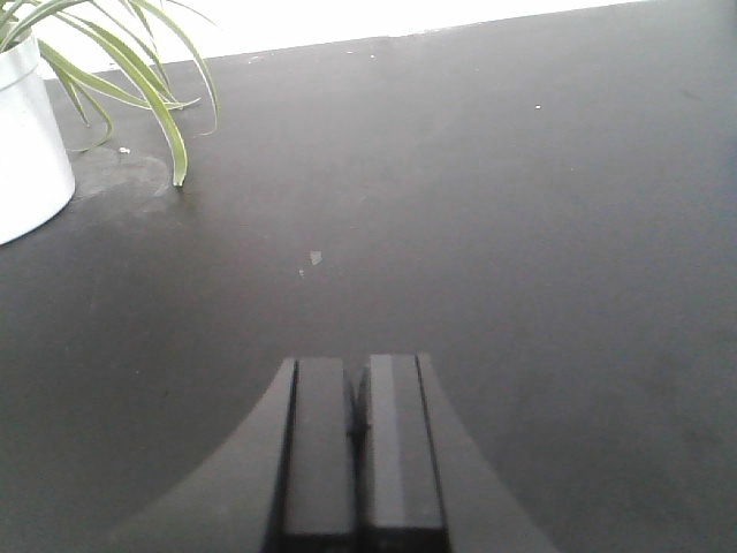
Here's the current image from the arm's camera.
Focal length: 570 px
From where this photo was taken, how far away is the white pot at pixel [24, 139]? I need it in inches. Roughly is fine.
The camera is 17 inches from the white pot at pixel [24, 139].
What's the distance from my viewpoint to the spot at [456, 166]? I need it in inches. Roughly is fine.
About 18 inches.
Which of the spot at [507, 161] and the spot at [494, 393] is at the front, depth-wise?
It's the spot at [494, 393].
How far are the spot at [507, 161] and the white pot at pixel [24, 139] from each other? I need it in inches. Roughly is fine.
They're about 14 inches apart.
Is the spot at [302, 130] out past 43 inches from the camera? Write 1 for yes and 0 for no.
0
